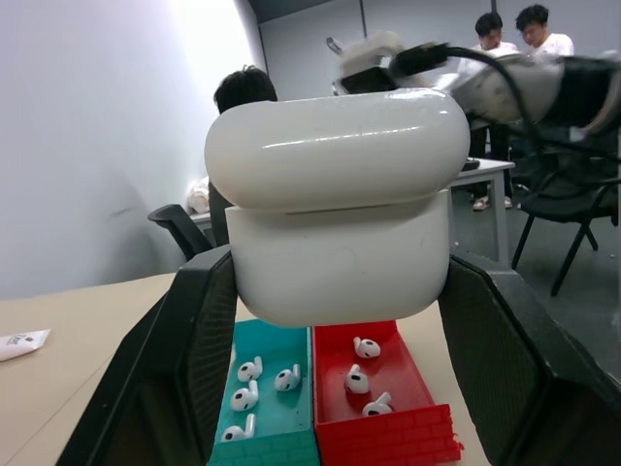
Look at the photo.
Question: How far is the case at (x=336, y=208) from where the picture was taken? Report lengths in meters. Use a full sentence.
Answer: The estimated depth of the case at (x=336, y=208) from the camera is 0.083 metres.

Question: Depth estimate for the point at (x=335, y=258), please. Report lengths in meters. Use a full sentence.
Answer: From where the picture was taken, the point at (x=335, y=258) is about 0.086 metres away.

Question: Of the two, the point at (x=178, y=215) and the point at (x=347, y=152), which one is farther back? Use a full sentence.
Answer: Checking the point at (x=178, y=215) against the point at (x=347, y=152), the farther from the camera turns out to be the point at (x=178, y=215).

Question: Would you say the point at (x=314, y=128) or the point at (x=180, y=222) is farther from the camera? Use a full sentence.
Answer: Measured from the camera, the farther of the point at (x=314, y=128) and the point at (x=180, y=222) is the point at (x=180, y=222).

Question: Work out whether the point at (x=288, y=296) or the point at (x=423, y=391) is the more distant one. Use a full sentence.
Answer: Given the point at (x=288, y=296) and the point at (x=423, y=391), the farther one from the lens is the point at (x=423, y=391).

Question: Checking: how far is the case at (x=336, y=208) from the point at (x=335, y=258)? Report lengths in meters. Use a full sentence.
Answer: Taking depth into account, the case at (x=336, y=208) and the point at (x=335, y=258) are 0.012 metres apart.

